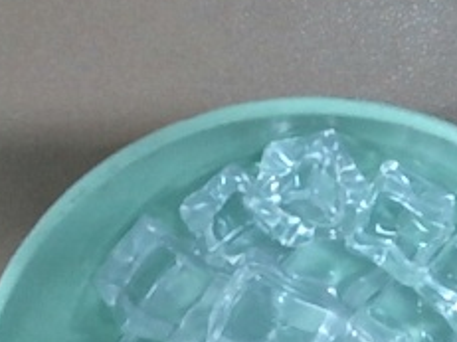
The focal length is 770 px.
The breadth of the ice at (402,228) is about 2 centimetres.
